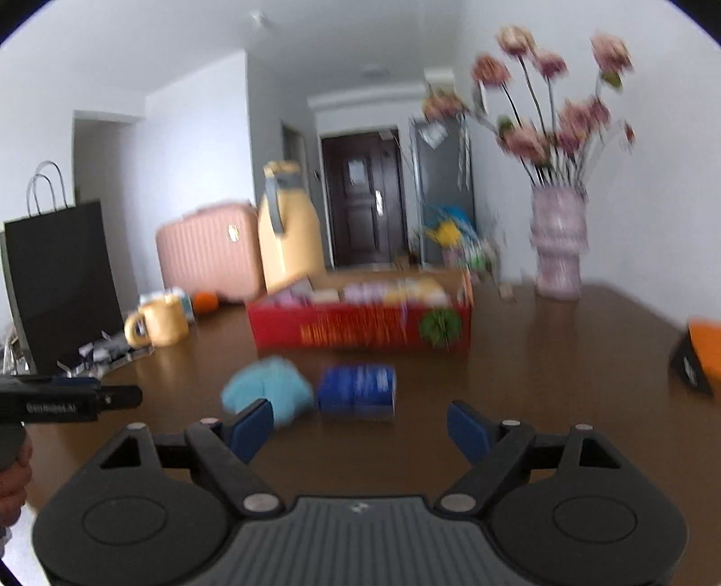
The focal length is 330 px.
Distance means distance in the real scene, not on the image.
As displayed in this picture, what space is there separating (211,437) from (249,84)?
3.43 metres

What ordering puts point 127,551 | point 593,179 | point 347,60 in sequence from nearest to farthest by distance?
point 127,551
point 593,179
point 347,60

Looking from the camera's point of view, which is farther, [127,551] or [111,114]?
[111,114]

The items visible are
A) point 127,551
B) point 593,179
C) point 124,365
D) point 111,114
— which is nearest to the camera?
point 127,551

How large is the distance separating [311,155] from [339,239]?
1.34m

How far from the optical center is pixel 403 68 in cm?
305.8

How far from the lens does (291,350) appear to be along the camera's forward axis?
48.1cm

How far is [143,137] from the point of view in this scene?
265.0 centimetres

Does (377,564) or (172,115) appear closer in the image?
(377,564)

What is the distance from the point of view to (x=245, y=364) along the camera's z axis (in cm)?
45.0

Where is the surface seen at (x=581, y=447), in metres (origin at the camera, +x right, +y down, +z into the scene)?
(0.056, 0.031, 0.069)

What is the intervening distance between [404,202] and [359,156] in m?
0.96

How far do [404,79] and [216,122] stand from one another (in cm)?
245.1

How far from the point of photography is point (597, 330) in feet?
1.42

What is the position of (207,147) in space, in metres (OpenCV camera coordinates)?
(-1.460, -1.692, 2.609)

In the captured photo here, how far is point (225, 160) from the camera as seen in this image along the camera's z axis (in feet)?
8.65

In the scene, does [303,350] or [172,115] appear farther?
[172,115]

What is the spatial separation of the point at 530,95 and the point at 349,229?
13.042 feet

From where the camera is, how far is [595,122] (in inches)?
16.10

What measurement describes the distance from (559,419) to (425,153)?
10.113 feet

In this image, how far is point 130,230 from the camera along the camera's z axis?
305.3cm

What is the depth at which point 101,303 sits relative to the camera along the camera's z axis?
0.56 metres

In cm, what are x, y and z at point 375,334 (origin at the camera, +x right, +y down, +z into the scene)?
(1.8, 1.1, 44.2)
